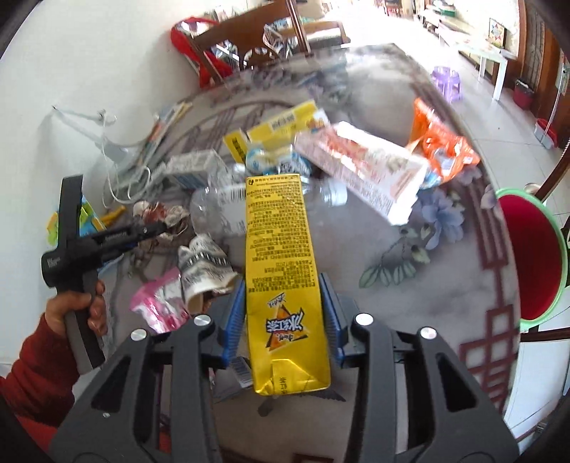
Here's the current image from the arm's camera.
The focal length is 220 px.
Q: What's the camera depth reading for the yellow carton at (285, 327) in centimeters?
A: 9.1 cm
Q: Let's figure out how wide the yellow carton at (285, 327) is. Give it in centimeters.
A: 3.4 cm
